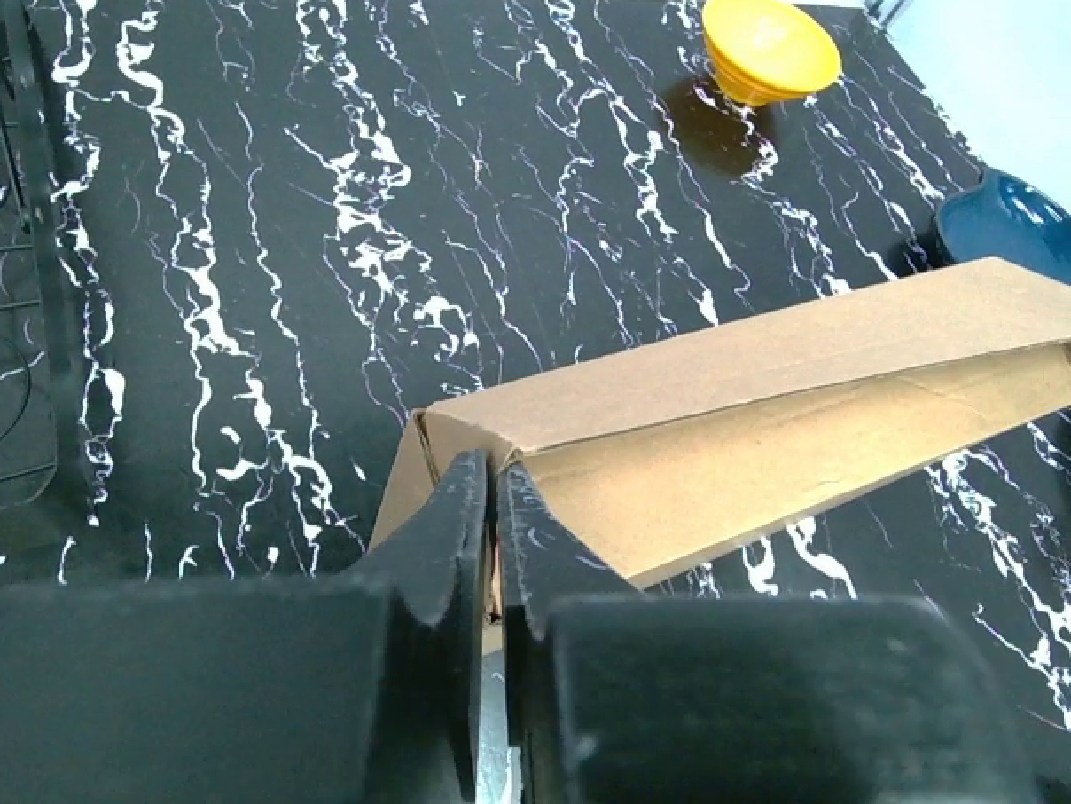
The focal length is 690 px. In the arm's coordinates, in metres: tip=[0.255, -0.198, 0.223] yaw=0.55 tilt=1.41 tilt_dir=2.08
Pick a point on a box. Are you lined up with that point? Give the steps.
Box: pixel (674, 449)
Where the gripper would land if it went straight down: (393, 648)
Offset right in the picture ~ 0.057 m
Offset up in the picture ~ 0.025 m
Picture right, in the arm's axes = (cos(yaw), sin(yaw)) = (cos(0.55), sin(0.55)) = (0.853, 0.523)
Picture up, in the arm's axes = (-sin(yaw), cos(yaw)) = (-0.523, 0.853)
Move = offset right * picture right + offset up * picture up = 0.057 * (0.853, 0.523) + 0.025 * (-0.523, 0.853) = (0.036, 0.051) m
Target = tip + move = (0.255, -0.198) + (0.036, 0.051) = (0.291, -0.147) m
Distance to move = sqrt(0.036**2 + 0.051**2) = 0.062 m
Lined up (within 0.02 m)? 0.062 >= 0.02, so no
